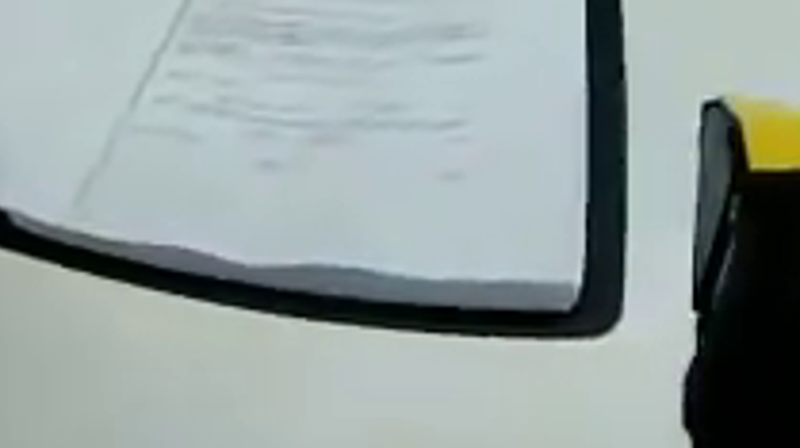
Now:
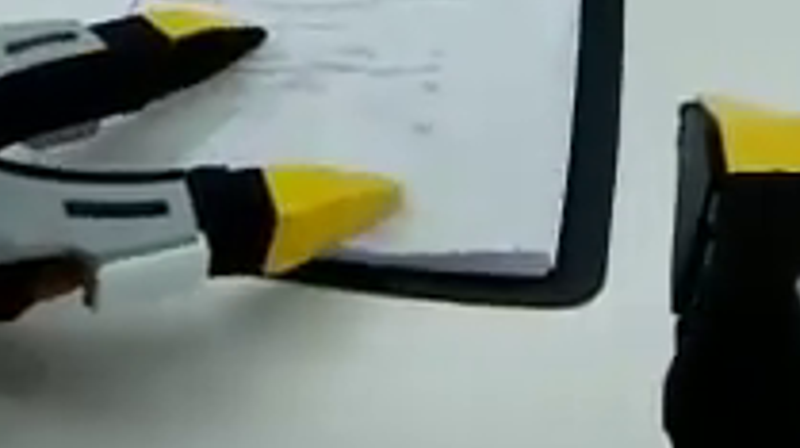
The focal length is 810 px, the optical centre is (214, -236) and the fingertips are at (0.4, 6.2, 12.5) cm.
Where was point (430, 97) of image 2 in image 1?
[455, 149]
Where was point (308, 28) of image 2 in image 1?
[332, 84]
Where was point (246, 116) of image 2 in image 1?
[277, 167]
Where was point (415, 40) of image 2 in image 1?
[437, 97]
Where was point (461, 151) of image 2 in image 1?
[486, 197]
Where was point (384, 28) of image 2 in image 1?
[407, 85]
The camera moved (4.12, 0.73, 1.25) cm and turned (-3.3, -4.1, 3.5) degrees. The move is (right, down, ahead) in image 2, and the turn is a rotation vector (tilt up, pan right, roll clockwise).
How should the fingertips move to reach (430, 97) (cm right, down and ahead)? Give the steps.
In image 1: (455, 149)
Lens distortion: too large to triangulate
Depth ≈ 24.5 cm
Right of the camera ≈ 7.1 cm
Down from the camera ≈ 11.0 cm
From the fingertips = (right, down, depth) - fingertips = (7.1, 11.0, 24.5) - (0.4, 6.2, 12.5) = (6.7, 4.8, 12.0) cm
Would closing now pinch that exact spot? no
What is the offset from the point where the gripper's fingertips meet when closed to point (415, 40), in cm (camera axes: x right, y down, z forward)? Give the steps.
In image 1: (437, 97)
Lens distortion: too large to triangulate
Depth ≈ 27.0 cm
Right of the camera ≈ 7.1 cm
Down from the camera ≈ 9.8 cm
From the fingertips = (right, down, depth) - fingertips = (7.1, 9.8, 27.0) - (0.4, 6.2, 12.5) = (6.7, 3.6, 14.5) cm
Would closing now pinch that exact spot? no
